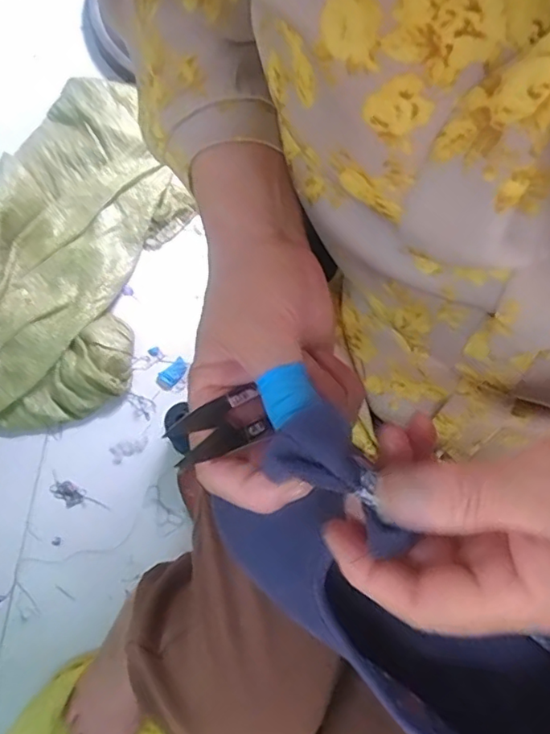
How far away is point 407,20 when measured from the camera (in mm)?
182

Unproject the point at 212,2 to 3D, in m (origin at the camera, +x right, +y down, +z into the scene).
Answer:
(-0.030, -0.173, 0.272)

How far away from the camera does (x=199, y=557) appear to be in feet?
1.278

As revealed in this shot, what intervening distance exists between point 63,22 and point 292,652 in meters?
1.374

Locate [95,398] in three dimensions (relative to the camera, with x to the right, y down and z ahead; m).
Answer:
(-0.268, 0.047, 0.851)

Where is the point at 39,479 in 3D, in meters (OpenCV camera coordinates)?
(-0.346, 0.165, 0.838)

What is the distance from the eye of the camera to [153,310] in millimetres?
906

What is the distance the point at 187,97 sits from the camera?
29.5 centimetres

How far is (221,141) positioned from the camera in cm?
28.7

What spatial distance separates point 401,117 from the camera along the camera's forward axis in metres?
0.197

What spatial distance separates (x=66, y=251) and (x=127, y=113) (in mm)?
269

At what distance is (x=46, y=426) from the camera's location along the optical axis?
85.1 centimetres

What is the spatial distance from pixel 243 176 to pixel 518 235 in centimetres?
13.6

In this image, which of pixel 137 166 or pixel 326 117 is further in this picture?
pixel 137 166

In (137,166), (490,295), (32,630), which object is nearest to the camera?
(490,295)

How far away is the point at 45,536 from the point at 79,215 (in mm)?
502

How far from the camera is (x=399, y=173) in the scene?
215 millimetres

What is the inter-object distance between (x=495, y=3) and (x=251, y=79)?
0.144 m

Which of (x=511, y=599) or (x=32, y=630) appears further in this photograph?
(x=32, y=630)

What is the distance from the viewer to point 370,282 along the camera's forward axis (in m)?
0.291

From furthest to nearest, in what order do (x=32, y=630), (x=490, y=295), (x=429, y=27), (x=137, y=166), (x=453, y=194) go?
(x=137, y=166) → (x=32, y=630) → (x=490, y=295) → (x=453, y=194) → (x=429, y=27)

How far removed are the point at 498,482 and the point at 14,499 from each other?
0.801m
